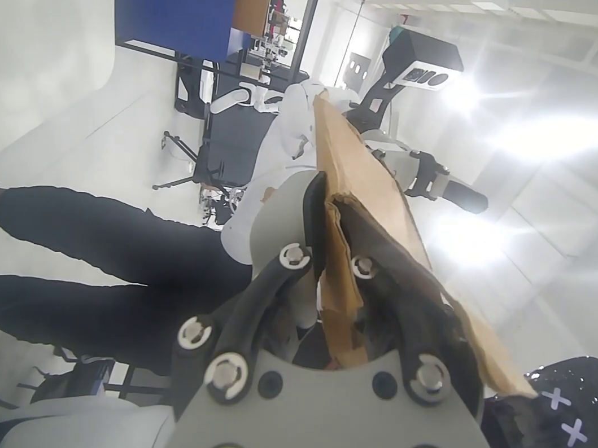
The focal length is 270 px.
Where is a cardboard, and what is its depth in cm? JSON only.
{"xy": [252, 2], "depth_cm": 52.9}
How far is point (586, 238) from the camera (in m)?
3.894
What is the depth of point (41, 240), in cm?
72.0
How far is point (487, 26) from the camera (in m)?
5.596
